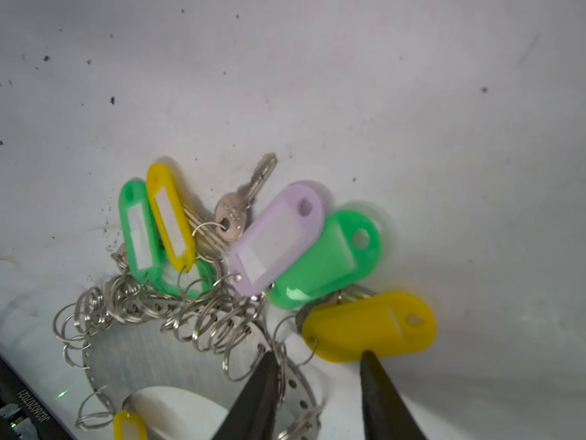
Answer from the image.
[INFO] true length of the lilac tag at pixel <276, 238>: 1.7 inches.
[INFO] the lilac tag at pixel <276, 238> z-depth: 3.8 inches.
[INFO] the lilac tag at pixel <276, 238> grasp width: 0.8 inches.
